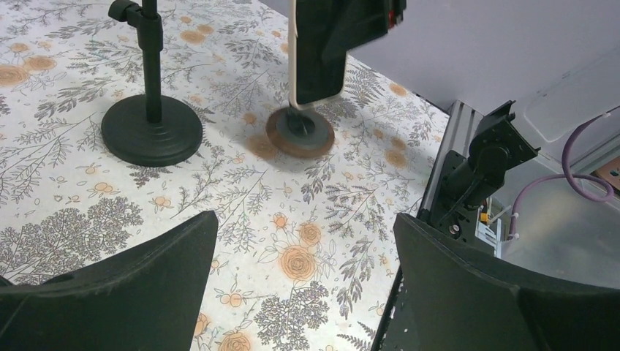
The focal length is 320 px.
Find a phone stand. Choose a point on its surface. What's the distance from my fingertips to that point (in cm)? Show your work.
Where the fingertips would meet: at (306, 218), depth ≈ 14.9 cm
Phone stand: at (300, 131), depth ≈ 42.6 cm
Forward = object depth - fingertip depth = 42.6 - 14.9 = 27.7 cm
Right of the fingertips ≈ -1.3 cm
Down from the fingertips ≈ -8.3 cm
Straight-line distance = √(forward² + right² + down²) = √(27.7² + (-1.3)² + (-8.3)²) = 28.9 cm
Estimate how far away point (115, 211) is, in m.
0.315
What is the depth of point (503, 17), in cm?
59.6
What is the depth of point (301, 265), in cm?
34.7
